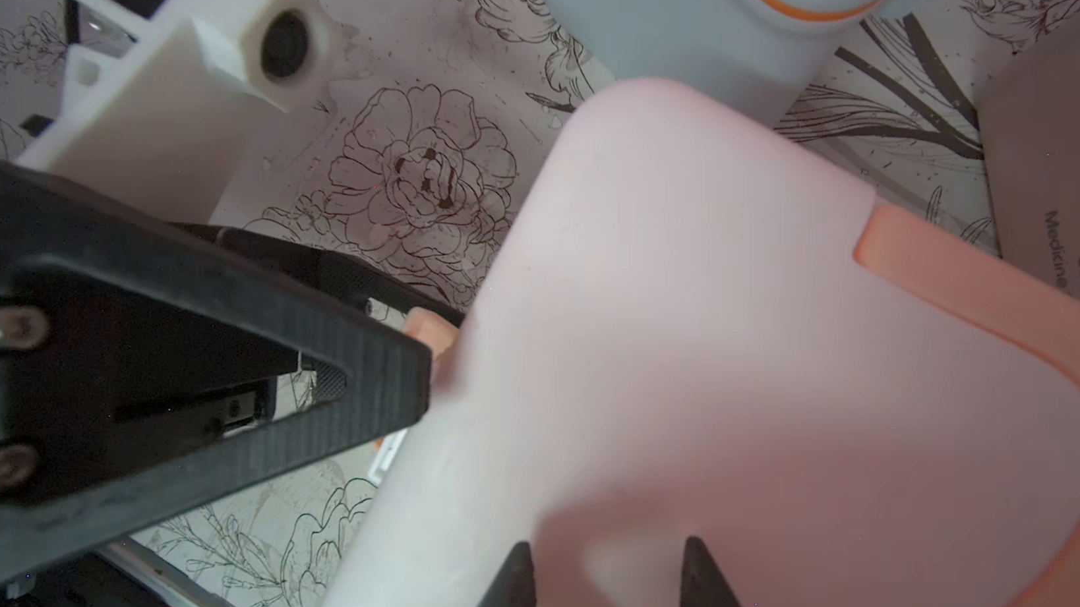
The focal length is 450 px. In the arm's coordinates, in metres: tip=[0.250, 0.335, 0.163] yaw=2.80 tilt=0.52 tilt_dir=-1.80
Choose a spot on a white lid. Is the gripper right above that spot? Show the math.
White lid: pixel (771, 374)
Going straight down, the gripper lands at: (608, 562)
Gap right in the picture: about 0.035 m
Gap up in the picture: about 0.039 m
Picture right, in the arm's axes = (cos(yaw), sin(yaw)) = (cos(2.80), sin(2.80)) = (-0.942, 0.335)
Picture up, in the arm's axes = (-sin(yaw), cos(yaw)) = (-0.335, -0.942)
Move = gap right * picture right + gap up * picture up = 0.035 * (-0.942, 0.335) + 0.039 * (-0.335, -0.942) = (-0.046, -0.025) m
Goal = tip + move = (0.250, 0.335) + (-0.046, -0.025) = (0.204, 0.310) m
Distance to move = sqrt((-0.046)^2 + (-0.025)^2) = 0.052 m
Lined up (within 0.02 m)? 0.052 >= 0.02, so no
